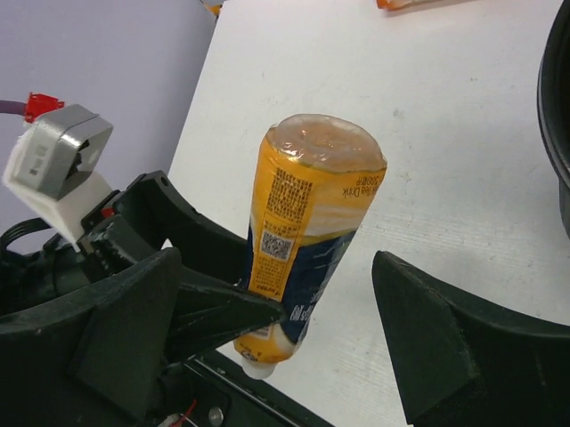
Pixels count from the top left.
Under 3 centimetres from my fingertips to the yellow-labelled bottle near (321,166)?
No.
